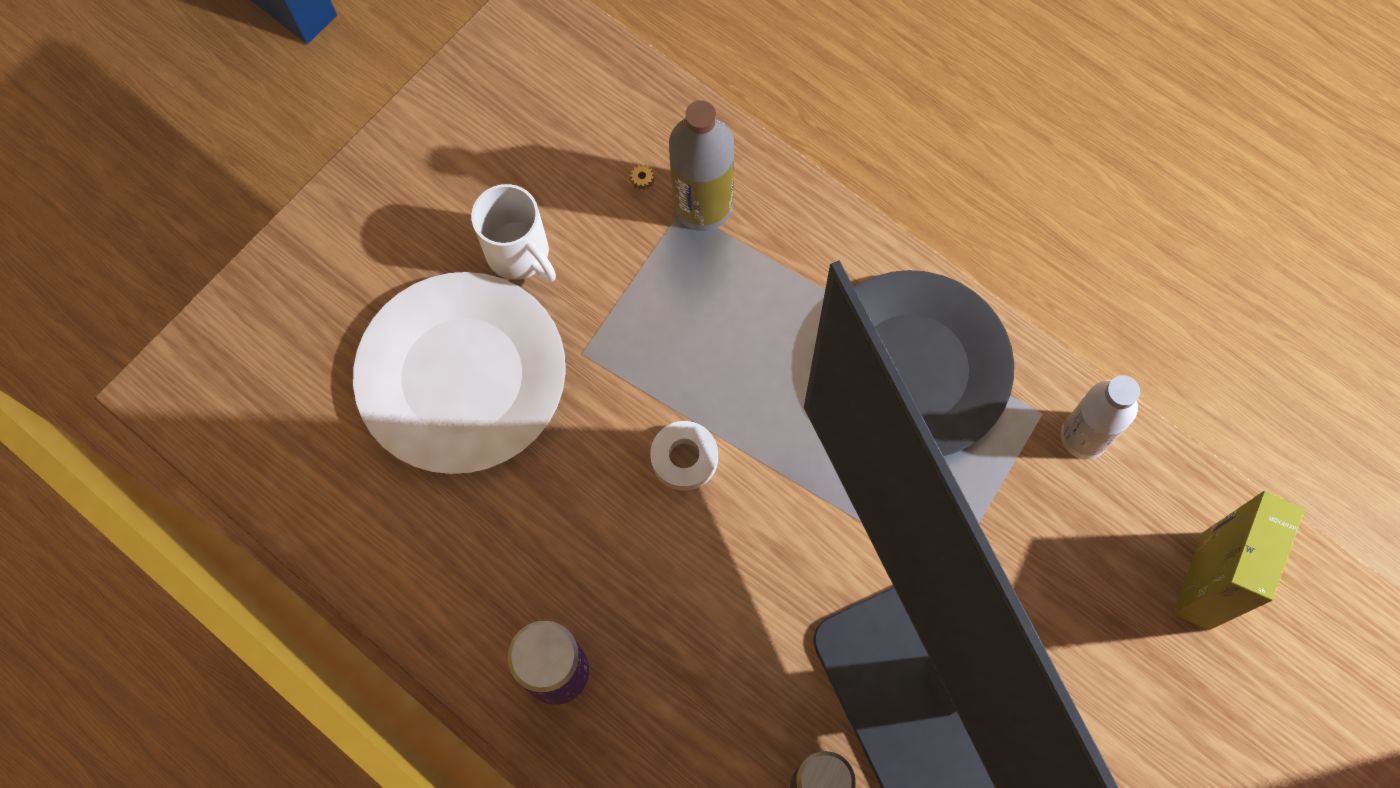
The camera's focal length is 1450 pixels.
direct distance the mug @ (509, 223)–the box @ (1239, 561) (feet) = 2.7
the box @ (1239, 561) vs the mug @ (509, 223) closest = box
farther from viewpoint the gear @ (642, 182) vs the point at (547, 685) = gear @ (642, 182)
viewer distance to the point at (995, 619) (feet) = 3.5
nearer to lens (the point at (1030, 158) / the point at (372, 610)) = point at (372, 610)
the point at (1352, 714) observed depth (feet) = 4.7
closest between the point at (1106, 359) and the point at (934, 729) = point at (934, 729)
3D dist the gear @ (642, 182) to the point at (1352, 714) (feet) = 3.0
